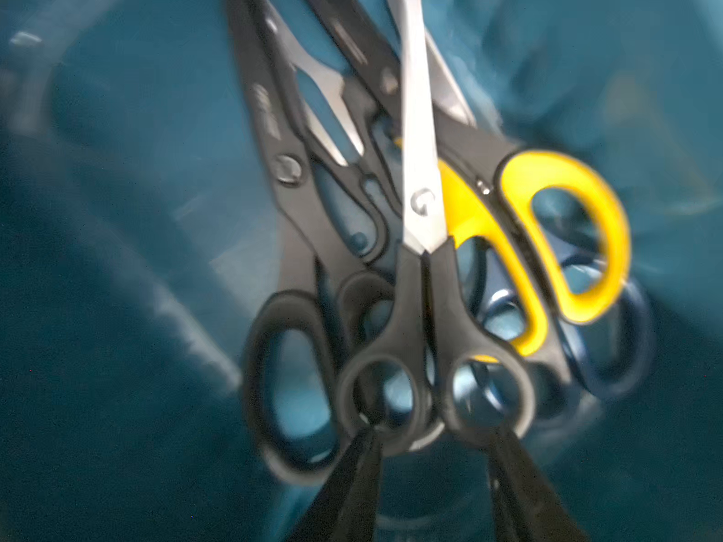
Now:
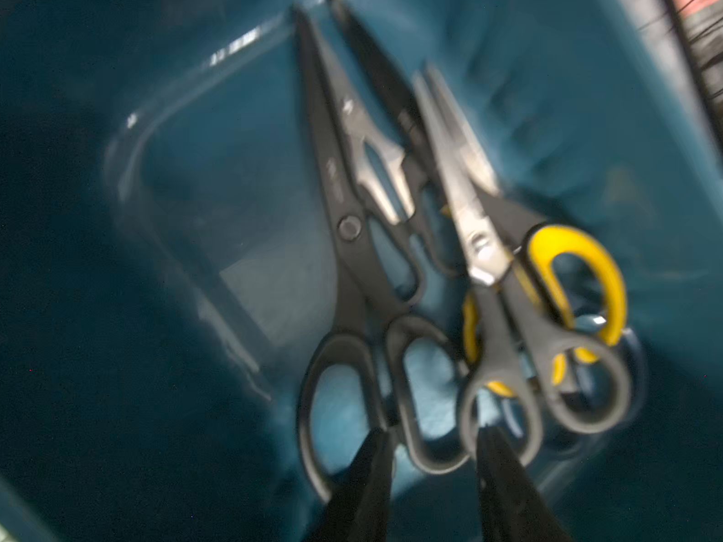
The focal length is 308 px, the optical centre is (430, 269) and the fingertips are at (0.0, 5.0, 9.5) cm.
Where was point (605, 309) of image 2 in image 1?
[601, 258]
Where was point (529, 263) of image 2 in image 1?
[504, 203]
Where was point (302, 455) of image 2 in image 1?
[249, 426]
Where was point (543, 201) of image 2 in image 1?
[523, 126]
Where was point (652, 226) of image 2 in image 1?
[664, 143]
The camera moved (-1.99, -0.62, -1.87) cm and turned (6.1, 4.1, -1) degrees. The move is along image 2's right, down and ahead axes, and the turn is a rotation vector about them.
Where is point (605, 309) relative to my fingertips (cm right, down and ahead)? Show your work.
Match in image 1: (601, 258)
Lens distortion: small
Without the rotation = (601, 258) rotated by (-6.1, -4.1, 1) degrees = (573, 293)
Shift in x = 573 - 605 = -32 px
Pixels from centre = 573 - 430 = 143 px
Depth = (focal length * move right - pixels from centre * move ahead) / shift = (308 * (-1.99) - 143 * (-1.87)) / (-32) = (-612.92 - (-267.41)) / (-32) = -345.51 / (-32) = 10.8 cm
Right of the camera = (x - centre x) * depth / focal length = (605 - 430) * 10.8 / 308 = 6.1 cm
Down from the camera = (y - centre y) * depth / focal length = (309 - 269) * 10.8 / 308 = 1.4 cm
From the fingertips = (right, down, depth) - fingertips = (6.1, 1.4, 10.8) - (0.0, 5.0, 9.5) = (6.1, -3.6, 1.3) cm
Would closing now pinch that exact spot? no
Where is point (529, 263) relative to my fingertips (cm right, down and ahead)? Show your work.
Match in image 1: (504, 203)
Lens distortion: small
Without the rotation = (504, 203) rotated by (-6.1, -4.1, 1) degrees = (481, 238)
Shift in x = 481 - 529 = -48 px
Pixels from centre = 481 - 430 = 51 px
Depth = (focal length * move right - pixels from centre * move ahead) / shift = (308 * (-1.99) - 51 * (-1.87)) / (-48) = (-612.92 - (-95.37)) / (-48) = -517.55 / (-48) = 10.8 cm
Right of the camera = (x - centre x) * depth / focal length = (529 - 430) * 10.8 / 308 = 3.5 cm
Down from the camera = (y - centre y) * depth / focal length = (263 - 269) * 10.8 / 308 = -0.2 cm
From the fingertips = (right, down, depth) - fingertips = (3.5, -0.2, 10.8) - (0.0, 5.0, 9.5) = (3.5, -5.2, 1.3) cm
Would closing now pinch that exact spot? no
